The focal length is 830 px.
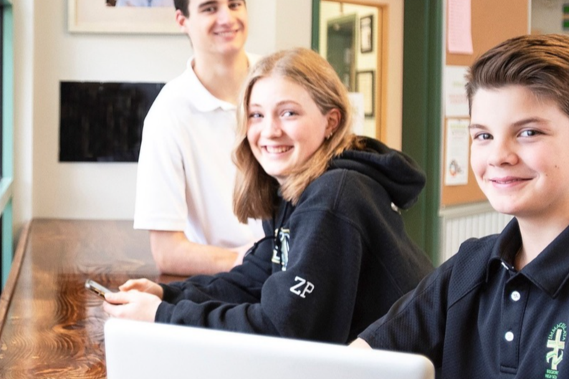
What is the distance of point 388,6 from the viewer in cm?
434

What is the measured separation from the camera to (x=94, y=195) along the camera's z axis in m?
3.57

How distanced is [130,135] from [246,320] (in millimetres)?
2232

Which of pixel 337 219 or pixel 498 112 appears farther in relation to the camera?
pixel 337 219

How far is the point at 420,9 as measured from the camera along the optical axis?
4310mm

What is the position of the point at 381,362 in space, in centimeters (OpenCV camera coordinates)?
(9, 16, 77)

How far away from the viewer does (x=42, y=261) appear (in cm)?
255

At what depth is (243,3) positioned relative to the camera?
2.56 metres

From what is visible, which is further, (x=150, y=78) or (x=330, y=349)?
(x=150, y=78)

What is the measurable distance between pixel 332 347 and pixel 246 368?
3.5 inches

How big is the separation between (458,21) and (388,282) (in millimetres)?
3097

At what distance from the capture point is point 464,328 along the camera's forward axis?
119 cm

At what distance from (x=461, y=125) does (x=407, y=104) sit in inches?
12.6

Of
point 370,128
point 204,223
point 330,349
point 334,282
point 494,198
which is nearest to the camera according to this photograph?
point 330,349

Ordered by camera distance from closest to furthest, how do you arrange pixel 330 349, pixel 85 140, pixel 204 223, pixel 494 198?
pixel 330 349 < pixel 494 198 < pixel 204 223 < pixel 85 140

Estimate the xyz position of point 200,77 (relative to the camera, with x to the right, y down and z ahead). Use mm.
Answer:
(-251, -334, 2502)

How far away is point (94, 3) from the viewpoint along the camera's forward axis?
11.4 feet

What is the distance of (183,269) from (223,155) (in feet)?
1.17

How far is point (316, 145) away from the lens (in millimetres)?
1697

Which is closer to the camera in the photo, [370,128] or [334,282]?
[334,282]

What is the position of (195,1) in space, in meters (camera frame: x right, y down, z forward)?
(-0.27, -0.57, 2.54)

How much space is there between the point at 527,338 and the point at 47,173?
9.18 ft

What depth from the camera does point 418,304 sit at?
1.25 m
